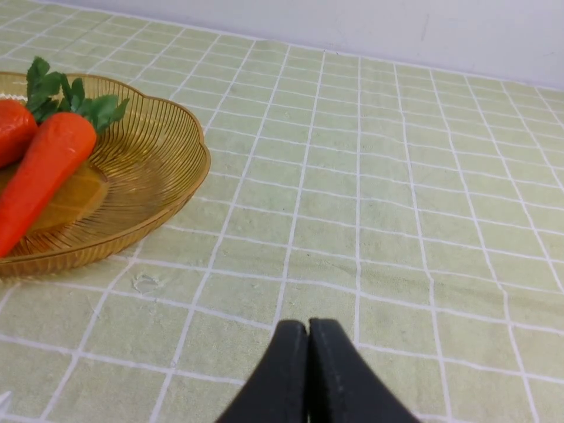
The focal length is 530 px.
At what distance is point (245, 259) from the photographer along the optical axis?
1.179 feet

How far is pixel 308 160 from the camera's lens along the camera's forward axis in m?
0.484

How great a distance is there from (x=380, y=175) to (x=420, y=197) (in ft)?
0.138

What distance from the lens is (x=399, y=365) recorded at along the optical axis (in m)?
0.301

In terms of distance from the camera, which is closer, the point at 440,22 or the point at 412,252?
the point at 412,252

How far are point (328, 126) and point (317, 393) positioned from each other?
1.543 ft

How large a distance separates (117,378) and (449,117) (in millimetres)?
473

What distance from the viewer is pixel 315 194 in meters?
0.438

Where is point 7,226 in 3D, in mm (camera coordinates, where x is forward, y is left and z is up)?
(324, 164, -9)

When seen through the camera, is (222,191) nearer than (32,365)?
No

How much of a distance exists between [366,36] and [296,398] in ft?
2.337

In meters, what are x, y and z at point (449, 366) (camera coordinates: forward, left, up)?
(0.305, -0.097, -0.090)

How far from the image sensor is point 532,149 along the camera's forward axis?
1.846 ft

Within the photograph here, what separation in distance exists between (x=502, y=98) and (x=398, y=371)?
491 millimetres

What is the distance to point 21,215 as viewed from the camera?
1.094 feet

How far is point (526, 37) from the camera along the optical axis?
0.705 meters

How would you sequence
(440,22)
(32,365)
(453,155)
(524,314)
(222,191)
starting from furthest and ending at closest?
1. (440,22)
2. (453,155)
3. (222,191)
4. (524,314)
5. (32,365)

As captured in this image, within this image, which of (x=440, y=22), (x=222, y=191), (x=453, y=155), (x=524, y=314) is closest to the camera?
(x=524, y=314)

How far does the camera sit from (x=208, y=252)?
1.183ft

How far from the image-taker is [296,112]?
563mm

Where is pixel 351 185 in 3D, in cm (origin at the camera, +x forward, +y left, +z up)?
(45.6, -6.0, 2.2)

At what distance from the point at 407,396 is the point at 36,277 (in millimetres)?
225
